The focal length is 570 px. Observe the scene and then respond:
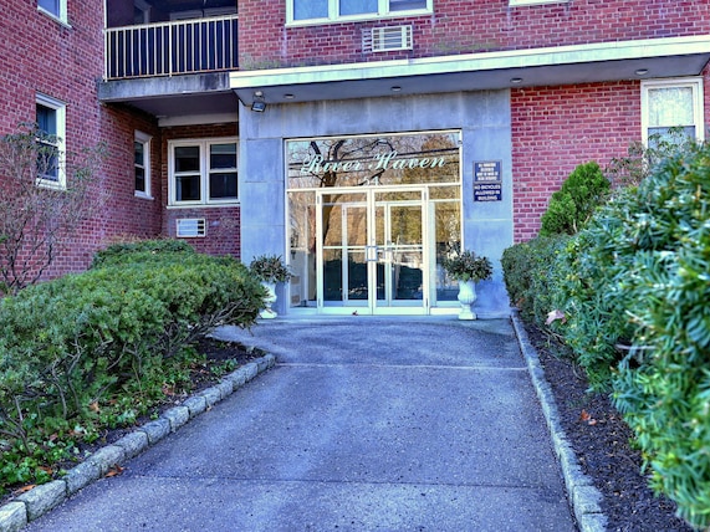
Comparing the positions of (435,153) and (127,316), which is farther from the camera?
(435,153)

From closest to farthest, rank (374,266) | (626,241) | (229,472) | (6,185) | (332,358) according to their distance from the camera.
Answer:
(626,241) < (229,472) < (332,358) < (6,185) < (374,266)

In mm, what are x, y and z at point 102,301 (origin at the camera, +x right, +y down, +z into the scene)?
(-1852, 260, 4202)

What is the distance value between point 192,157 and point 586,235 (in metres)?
11.9

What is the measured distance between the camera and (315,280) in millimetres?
11352

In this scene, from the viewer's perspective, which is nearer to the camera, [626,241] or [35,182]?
[626,241]

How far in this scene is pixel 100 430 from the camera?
4163mm

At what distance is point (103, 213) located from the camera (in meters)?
11.7

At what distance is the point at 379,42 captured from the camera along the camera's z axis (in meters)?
10.2

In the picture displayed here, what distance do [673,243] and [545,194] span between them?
8.27 m

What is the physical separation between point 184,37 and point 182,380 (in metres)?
8.69

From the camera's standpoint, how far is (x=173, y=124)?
13590mm

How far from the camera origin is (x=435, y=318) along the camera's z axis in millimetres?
10080

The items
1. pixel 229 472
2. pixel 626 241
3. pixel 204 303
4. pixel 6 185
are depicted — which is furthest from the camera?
pixel 6 185

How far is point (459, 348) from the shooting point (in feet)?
24.2

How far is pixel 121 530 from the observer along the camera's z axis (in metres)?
3.08

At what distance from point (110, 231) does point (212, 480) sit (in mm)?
9452

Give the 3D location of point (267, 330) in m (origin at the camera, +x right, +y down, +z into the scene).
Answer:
(-1.39, 1.03, 9.15)

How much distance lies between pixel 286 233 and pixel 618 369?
866 cm

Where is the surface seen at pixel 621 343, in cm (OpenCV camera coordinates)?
(138, 40, 295)

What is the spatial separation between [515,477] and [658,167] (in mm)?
2135

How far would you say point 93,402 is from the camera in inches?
166
